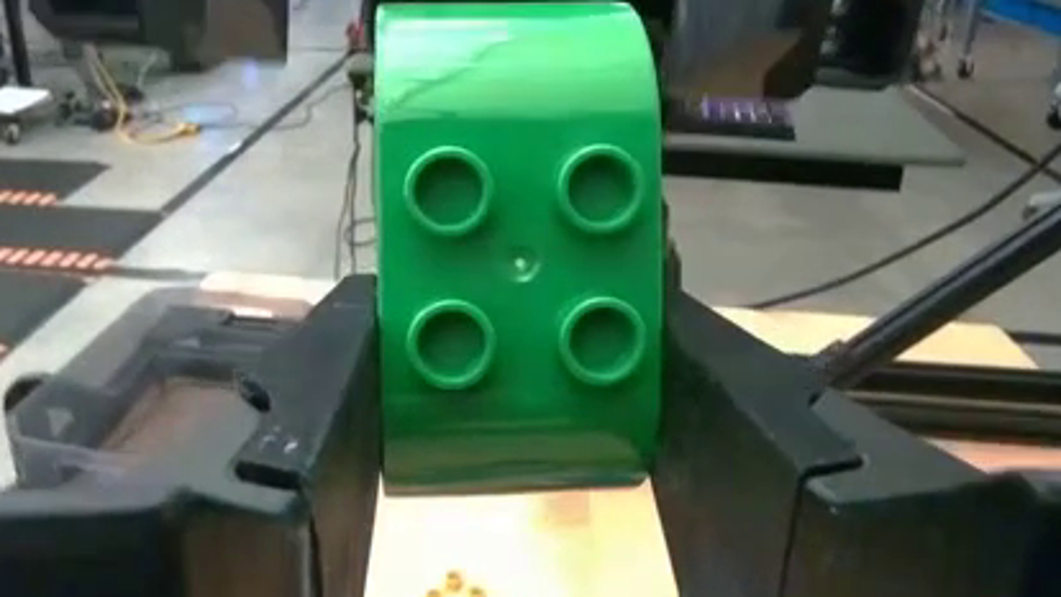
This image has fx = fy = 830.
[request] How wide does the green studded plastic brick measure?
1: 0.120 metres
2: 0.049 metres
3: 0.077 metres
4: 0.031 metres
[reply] 4
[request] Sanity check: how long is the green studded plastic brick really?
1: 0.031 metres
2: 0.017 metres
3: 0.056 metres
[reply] 3
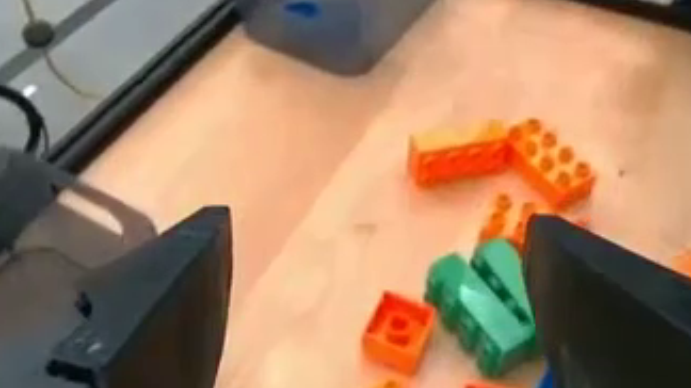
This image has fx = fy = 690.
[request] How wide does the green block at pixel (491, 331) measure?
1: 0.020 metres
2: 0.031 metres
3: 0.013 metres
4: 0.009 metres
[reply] 2
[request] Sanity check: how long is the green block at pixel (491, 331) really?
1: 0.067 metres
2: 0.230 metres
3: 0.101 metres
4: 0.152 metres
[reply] 1
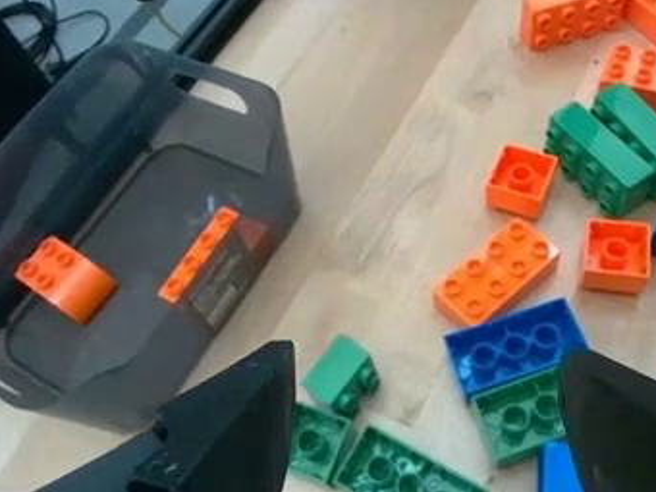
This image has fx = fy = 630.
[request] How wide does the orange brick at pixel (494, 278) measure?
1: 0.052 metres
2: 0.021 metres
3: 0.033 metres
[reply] 3
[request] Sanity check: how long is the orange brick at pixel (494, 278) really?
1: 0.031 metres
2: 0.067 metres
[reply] 2
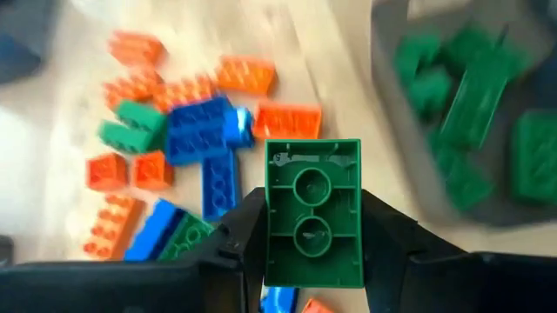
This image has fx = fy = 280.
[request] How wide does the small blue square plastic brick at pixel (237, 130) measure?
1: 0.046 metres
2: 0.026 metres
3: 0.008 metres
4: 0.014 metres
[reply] 2
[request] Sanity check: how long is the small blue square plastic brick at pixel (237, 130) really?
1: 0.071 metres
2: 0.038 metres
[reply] 2
